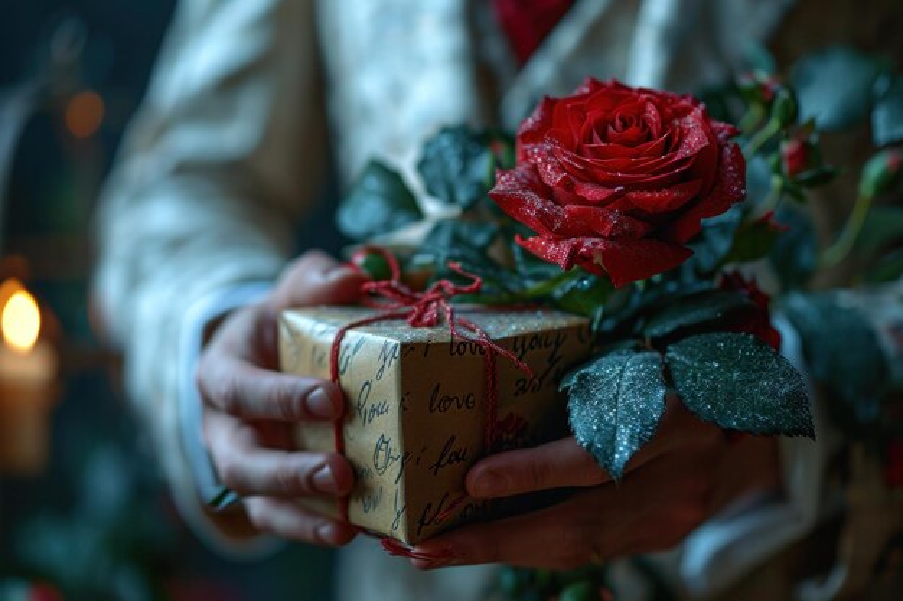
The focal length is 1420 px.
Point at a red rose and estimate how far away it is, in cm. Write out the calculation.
Location: (619, 177)
Edges: (489, 195), (743, 160)
Apparent size = √((743 − 489)² + (195 − 160)²) = 256 px
True size ≈ 8.3 cm
Distance = focal length × true size / apparent size = 1420 × 8.3 / 256 = 46.0 cm
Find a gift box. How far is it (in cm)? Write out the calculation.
Location: (427, 405)
Edges: (297, 440), (586, 353)
Apparent size = √((586 − 297)² + (440 − 353)²) = 302 px
True size ≈ 10.3 cm
Distance = focal length × true size / apparent size = 1420 × 10.3 / 302 = 48.4 cm
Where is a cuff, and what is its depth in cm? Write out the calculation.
Location: (766, 512)
Edges: (714, 593), (818, 402)
Apparent size = √((818 − 714)² + (593 − 402)²) = 217 px
True size ≈ 9.7 cm
Distance = focal length × true size / apparent size = 1420 × 9.7 / 217 = 63.5 cm
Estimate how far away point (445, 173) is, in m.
0.554
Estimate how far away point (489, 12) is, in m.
0.746
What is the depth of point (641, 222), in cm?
45.7
